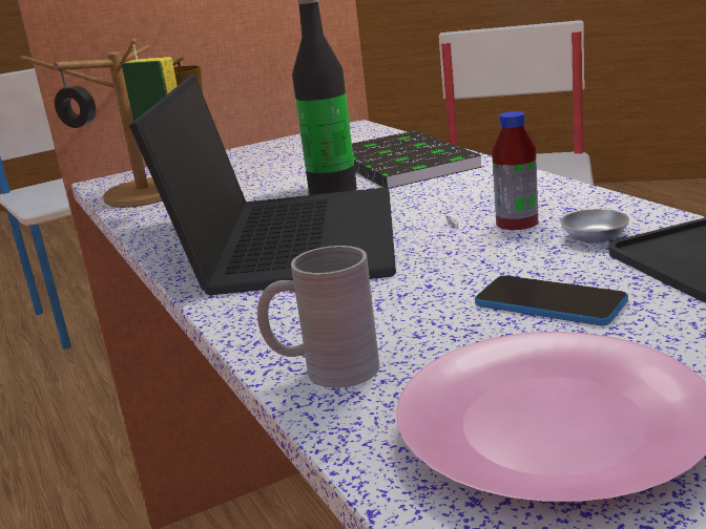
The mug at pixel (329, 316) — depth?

2.4 feet

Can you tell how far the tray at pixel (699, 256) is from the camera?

3.0 feet

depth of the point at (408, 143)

4.8 feet

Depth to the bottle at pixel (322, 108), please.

4.1 feet

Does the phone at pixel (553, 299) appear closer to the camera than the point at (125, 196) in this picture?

Yes

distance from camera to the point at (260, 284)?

3.2 feet

